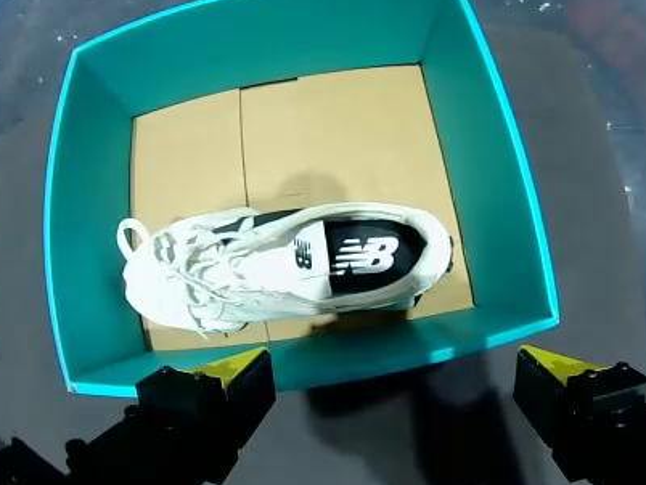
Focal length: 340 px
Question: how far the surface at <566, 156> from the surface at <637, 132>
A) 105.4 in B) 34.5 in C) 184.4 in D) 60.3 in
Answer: D) 60.3 in

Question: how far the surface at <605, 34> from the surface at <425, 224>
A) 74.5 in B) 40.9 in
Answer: A) 74.5 in

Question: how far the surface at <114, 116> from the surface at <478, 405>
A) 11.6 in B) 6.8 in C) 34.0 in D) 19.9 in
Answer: D) 19.9 in

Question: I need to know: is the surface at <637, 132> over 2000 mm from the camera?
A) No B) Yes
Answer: A) No

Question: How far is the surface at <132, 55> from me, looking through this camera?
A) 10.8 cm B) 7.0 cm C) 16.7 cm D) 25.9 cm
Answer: D) 25.9 cm

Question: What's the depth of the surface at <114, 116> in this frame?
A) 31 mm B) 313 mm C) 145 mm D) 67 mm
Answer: B) 313 mm

